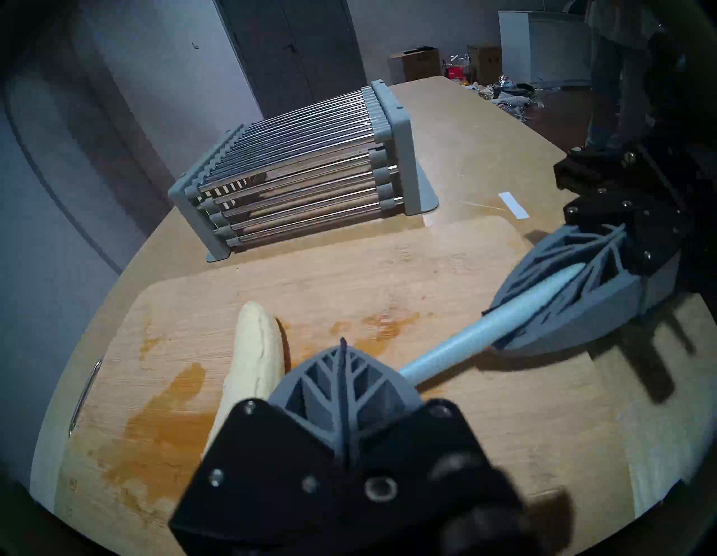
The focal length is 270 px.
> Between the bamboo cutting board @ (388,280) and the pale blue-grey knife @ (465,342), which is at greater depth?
the bamboo cutting board
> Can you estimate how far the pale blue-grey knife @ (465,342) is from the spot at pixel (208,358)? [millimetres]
166 millimeters
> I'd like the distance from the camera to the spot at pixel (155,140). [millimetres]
1548 millimeters
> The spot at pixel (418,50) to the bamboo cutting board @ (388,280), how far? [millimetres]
3873 millimeters
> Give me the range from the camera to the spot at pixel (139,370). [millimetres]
190 millimeters
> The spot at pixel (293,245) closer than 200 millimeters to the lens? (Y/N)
N
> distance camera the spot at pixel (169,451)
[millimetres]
138 millimeters
